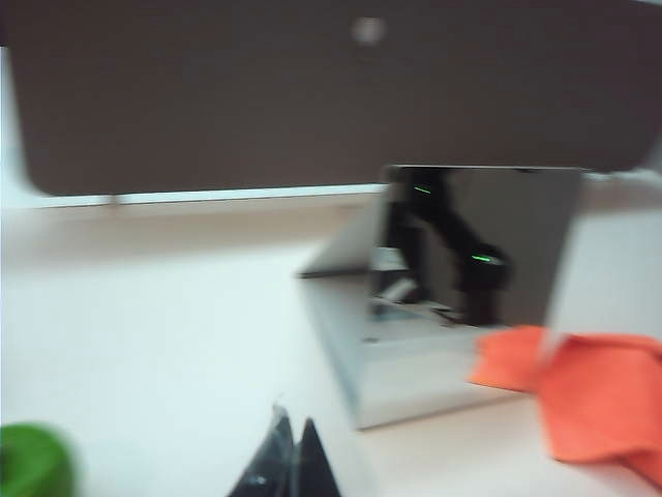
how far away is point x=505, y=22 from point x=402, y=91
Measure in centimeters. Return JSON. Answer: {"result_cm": 17.9}
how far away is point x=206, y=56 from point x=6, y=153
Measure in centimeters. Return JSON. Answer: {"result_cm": 35.5}
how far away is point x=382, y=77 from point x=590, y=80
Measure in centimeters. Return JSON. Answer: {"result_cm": 42.3}
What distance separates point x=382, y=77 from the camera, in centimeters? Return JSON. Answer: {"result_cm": 66.6}
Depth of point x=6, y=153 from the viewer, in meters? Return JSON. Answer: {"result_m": 0.677}
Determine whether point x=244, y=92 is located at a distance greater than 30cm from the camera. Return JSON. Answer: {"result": true}
